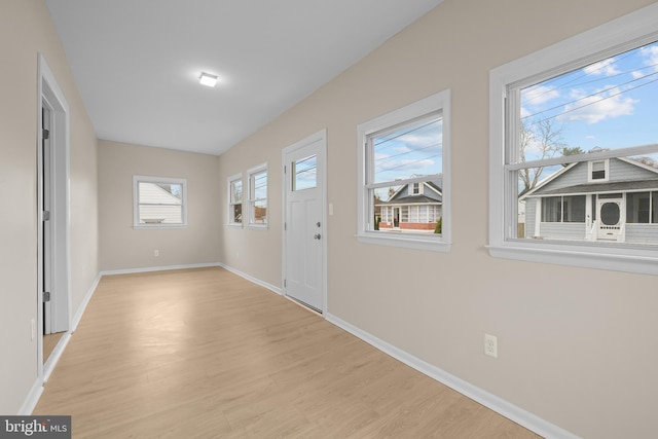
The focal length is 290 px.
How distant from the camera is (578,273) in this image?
1455 millimetres

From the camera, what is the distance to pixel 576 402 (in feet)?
4.81

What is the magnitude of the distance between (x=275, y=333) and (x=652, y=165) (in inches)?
115

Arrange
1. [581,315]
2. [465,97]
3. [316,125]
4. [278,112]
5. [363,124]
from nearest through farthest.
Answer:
[581,315]
[465,97]
[363,124]
[316,125]
[278,112]

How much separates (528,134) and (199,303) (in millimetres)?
3988

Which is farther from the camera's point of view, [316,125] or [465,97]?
[316,125]

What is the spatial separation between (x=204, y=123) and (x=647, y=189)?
513cm

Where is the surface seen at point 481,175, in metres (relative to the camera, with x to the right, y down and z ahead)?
(0.99, -0.29, 1.86)

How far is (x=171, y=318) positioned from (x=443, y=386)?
9.62ft

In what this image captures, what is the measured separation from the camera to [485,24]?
5.98ft

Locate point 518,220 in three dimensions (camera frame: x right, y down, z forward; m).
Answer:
(1.15, 0.01, 1.74)

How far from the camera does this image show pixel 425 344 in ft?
7.21

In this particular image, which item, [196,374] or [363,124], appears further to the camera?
[363,124]

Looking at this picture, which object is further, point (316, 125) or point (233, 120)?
point (233, 120)

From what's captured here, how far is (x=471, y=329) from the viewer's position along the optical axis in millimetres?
1903

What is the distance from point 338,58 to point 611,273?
266 centimetres

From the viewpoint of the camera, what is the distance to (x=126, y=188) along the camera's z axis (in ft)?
19.5

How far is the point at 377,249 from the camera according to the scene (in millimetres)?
2648

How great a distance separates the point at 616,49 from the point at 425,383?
7.24 ft

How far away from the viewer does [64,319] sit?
286 cm

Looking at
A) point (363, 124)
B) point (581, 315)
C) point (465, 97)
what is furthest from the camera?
point (363, 124)

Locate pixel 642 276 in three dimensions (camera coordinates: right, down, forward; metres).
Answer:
(1.40, 0.25, 1.28)

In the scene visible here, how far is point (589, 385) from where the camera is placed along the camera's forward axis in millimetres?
1429
